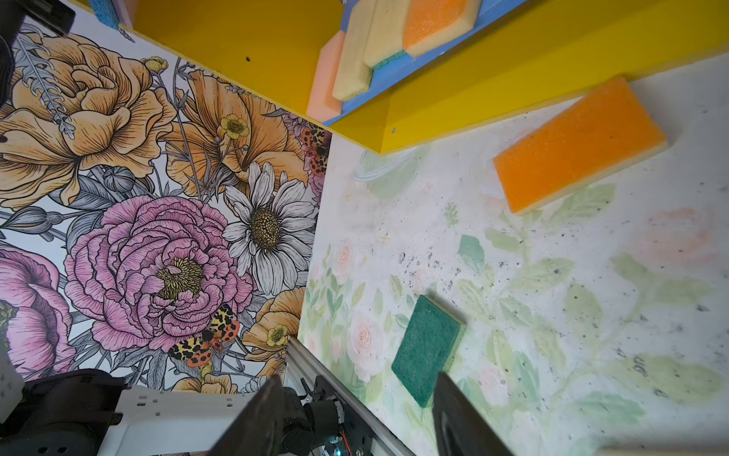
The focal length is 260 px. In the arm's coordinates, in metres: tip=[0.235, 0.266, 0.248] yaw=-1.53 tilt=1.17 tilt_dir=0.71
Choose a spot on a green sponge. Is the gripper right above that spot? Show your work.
Green sponge: pixel (423, 357)
Spot straight below the gripper: (579, 358)
Error right in the picture ~ -0.159 m
Error up in the picture ~ -0.005 m
Picture right, in the arm's axes = (cos(yaw), sin(yaw)) = (cos(-1.53), sin(-1.53)) = (0.041, -0.999)
Picture up, in the arm's axes = (-sin(yaw), cos(yaw)) = (0.999, 0.041)
Move = error right * picture right + error up * picture up = -0.159 * (0.041, -0.999) + (-0.005) * (0.999, 0.041) = (-0.012, 0.159) m
Target = tip + move = (0.235, 0.266) + (-0.012, 0.159) = (0.223, 0.425) m
Length of the move = sqrt((-0.012)**2 + 0.159**2) = 0.159 m
Lined up (within 0.02 m)? 0.159 >= 0.02, so no
